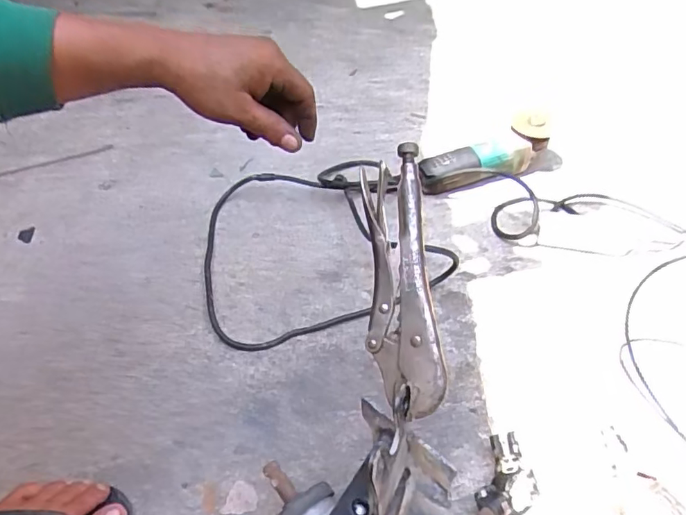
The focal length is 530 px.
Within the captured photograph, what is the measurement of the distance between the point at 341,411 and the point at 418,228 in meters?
0.29

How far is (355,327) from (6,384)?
424mm

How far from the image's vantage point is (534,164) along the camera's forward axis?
3.344 feet

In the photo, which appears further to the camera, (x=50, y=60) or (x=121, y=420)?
(x=121, y=420)

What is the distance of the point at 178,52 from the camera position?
1.359 ft

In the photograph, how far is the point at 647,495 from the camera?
54.9cm

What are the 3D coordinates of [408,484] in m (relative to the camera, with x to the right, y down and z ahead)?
(0.059, 0.202, 0.474)

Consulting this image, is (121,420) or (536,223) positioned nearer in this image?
(121,420)

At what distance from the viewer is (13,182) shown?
3.123 ft

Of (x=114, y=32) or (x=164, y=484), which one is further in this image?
(x=164, y=484)

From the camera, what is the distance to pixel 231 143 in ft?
3.28

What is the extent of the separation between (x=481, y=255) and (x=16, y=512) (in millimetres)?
657

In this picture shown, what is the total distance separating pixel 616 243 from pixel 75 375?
79.9cm

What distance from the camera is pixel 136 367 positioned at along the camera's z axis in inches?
26.21

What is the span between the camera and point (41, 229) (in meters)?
0.85

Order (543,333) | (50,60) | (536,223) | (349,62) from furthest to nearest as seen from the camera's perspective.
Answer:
(349,62)
(536,223)
(543,333)
(50,60)

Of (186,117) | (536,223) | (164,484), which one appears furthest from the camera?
(186,117)

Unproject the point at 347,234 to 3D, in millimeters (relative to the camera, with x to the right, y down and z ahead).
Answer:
(7, -36, 853)

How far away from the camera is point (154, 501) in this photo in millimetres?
557

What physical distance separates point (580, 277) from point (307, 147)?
1.709ft

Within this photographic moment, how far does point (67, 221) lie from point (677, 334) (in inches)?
36.22

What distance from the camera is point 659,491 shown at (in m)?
0.55

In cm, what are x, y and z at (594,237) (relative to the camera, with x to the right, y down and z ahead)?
(41.0, -3.3, 85.2)
